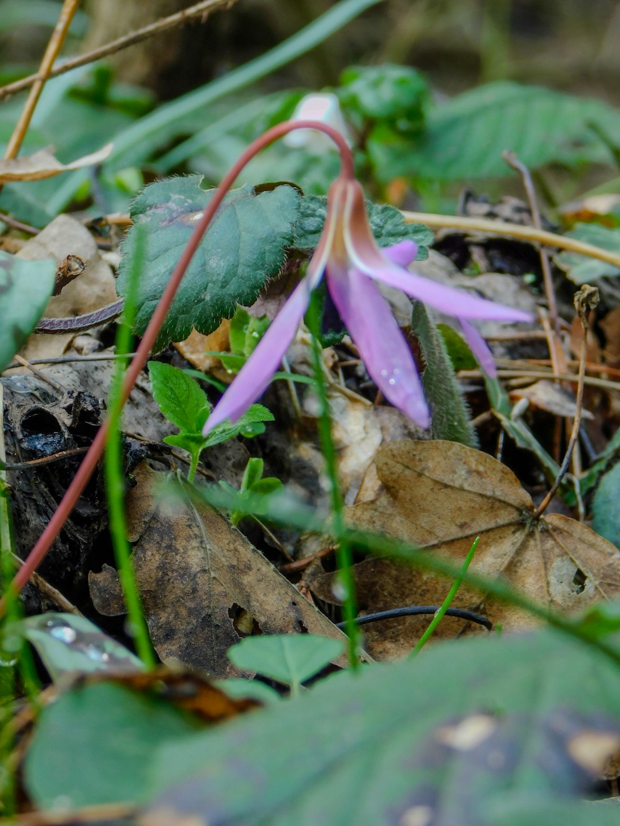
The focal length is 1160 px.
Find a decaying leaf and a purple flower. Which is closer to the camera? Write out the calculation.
Decaying leaf: pixel (200, 580), depth ≈ 21.0 cm
Purple flower: pixel (362, 310), depth ≈ 18.0 cm
Compare the depths: 18.0 < 21.0
Answer: purple flower
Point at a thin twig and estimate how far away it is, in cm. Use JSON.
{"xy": [582, 309], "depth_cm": 24.4}
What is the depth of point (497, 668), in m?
0.141
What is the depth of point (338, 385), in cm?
26.3
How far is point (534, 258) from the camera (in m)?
0.333
